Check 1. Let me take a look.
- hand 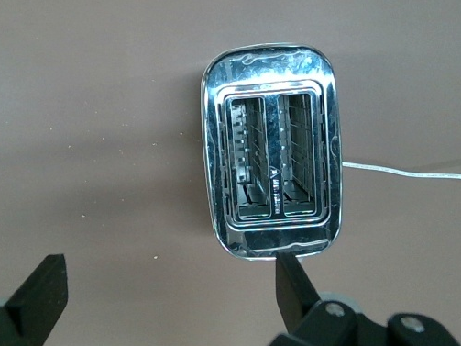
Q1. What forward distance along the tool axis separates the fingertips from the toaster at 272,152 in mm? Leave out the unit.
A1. 237

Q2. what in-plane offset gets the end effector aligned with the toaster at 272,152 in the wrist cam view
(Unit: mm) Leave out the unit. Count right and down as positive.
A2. 101, -7

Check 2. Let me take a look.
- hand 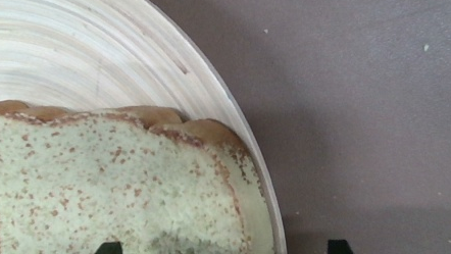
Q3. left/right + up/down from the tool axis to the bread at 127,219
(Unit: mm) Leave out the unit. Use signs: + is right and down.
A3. -42, -12

